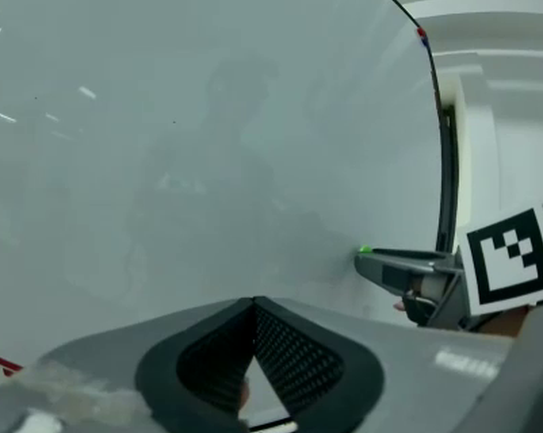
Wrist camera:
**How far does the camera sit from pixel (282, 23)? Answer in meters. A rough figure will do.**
0.18 meters.

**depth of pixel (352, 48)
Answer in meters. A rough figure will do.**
0.24 meters.

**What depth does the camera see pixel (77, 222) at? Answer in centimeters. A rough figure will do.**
12 centimeters.

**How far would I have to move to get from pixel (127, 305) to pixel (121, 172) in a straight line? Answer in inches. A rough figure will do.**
4 inches.

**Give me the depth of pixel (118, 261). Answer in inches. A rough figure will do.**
5 inches.

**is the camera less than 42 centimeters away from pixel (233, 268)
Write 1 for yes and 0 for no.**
1

